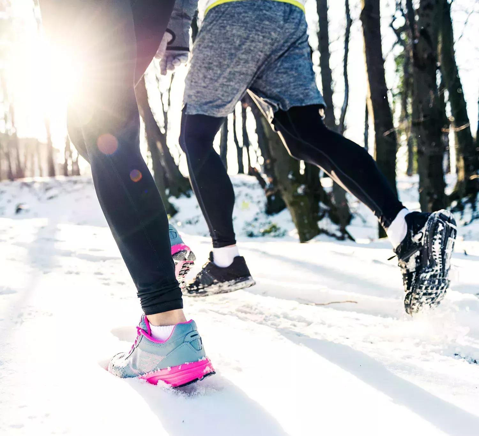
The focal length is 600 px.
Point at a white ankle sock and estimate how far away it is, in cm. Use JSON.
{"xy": [398, 228], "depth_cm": 167.0}
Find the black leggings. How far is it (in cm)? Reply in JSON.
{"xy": [300, 147], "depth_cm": 186.4}
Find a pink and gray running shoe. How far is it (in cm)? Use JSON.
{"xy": [164, 357], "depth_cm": 133.5}
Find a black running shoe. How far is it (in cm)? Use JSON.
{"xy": [427, 258], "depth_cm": 161.5}
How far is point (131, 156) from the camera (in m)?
1.398
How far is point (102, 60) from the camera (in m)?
1.390
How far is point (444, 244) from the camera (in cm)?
161.2
